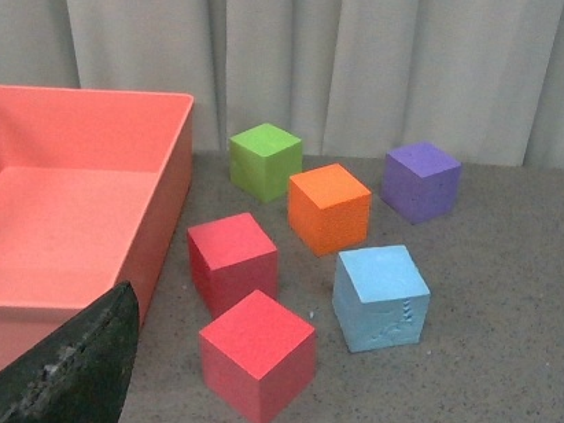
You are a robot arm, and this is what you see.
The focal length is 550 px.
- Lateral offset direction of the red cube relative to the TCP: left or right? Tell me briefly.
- Left for the red cube.
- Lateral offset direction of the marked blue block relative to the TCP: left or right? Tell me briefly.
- Right for the marked blue block.
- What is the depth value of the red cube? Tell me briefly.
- Estimated at 371 mm.
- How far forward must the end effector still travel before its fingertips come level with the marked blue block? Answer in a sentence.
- That'd be 248 mm.
